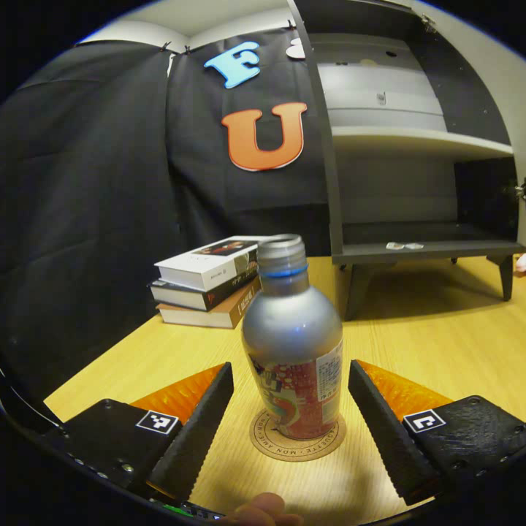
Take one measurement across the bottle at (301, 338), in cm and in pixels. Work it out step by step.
Real span ≈ 5.6 cm
Opposite edges: (242, 338), (342, 338)
Apparent span = 342 − 242 = 100 px
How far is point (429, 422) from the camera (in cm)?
6.0
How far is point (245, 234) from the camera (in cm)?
79.2
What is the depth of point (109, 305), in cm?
53.7
